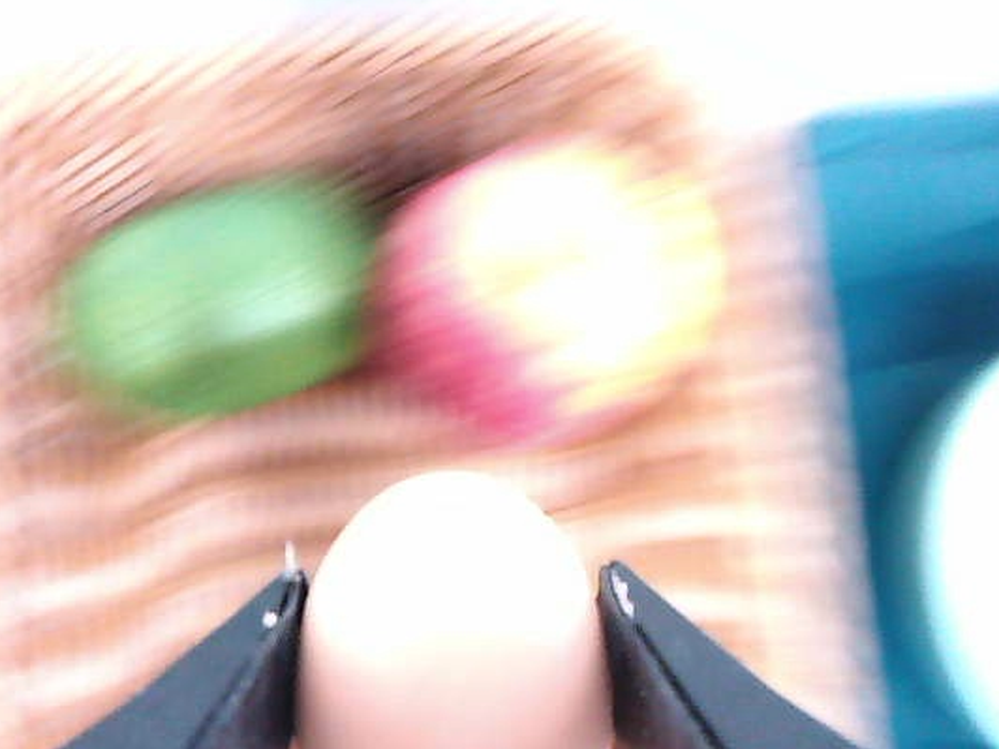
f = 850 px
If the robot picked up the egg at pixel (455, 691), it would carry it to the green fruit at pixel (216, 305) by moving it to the left in the frame.
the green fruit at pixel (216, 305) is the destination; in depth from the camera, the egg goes farther
